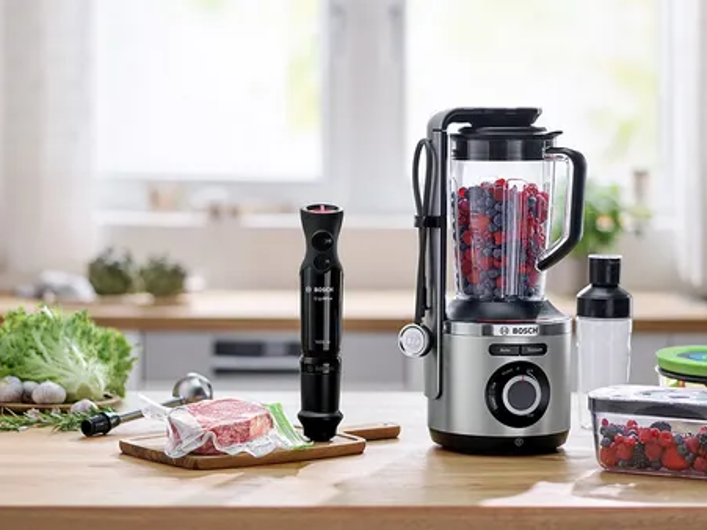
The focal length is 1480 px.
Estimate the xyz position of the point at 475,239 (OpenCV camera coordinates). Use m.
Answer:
(0.17, -0.04, 2.08)

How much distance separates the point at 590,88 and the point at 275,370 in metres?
1.47

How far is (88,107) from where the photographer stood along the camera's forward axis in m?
4.37

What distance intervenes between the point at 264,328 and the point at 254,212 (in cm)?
86

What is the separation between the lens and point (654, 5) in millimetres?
4596

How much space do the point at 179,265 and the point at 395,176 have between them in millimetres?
902

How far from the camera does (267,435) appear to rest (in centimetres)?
200

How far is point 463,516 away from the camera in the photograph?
1.71 m

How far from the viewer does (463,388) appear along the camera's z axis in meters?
2.02

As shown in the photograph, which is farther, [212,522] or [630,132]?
[630,132]

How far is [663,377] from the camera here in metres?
2.15

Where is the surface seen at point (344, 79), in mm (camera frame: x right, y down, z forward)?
(-29, -577, 4598)

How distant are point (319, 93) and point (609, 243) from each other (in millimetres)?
1033

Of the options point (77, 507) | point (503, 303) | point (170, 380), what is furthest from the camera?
point (170, 380)

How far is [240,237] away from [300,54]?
2.00 feet

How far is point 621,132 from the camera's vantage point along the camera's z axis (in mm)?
4626

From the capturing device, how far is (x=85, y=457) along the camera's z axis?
1993mm

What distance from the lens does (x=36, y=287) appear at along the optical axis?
414cm

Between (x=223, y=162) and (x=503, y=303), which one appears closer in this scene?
(x=503, y=303)

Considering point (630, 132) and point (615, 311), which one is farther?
point (630, 132)

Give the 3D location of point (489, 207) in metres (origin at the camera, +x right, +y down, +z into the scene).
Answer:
(0.19, -0.08, 2.07)

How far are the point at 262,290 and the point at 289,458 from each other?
2.58 m

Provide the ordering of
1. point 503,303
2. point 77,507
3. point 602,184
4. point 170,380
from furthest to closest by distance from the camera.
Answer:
point 602,184
point 170,380
point 503,303
point 77,507
